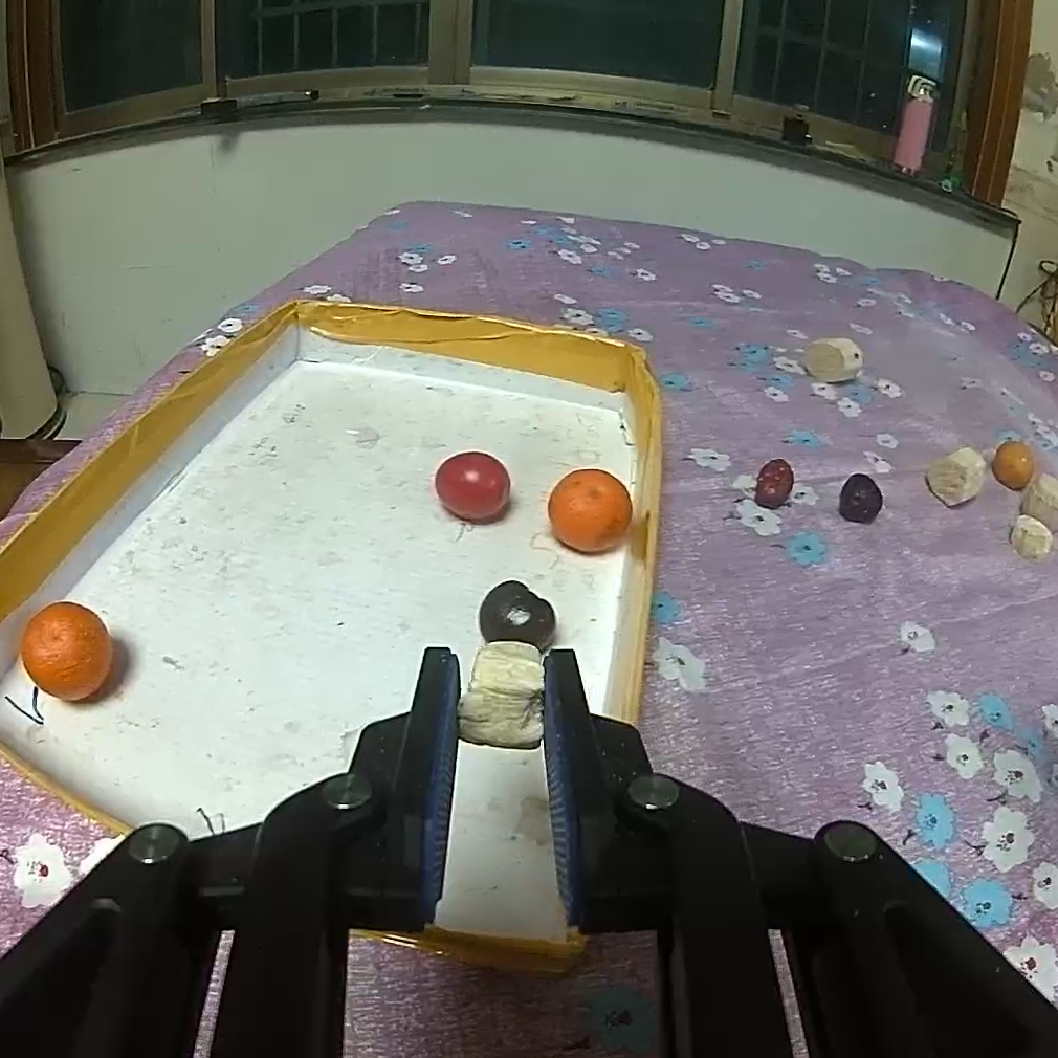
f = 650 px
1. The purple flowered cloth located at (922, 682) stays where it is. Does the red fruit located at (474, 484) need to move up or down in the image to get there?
down
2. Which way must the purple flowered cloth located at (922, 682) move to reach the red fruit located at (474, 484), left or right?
left
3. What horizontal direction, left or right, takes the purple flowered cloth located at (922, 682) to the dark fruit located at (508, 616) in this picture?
left
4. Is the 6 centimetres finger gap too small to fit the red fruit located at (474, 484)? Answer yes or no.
no
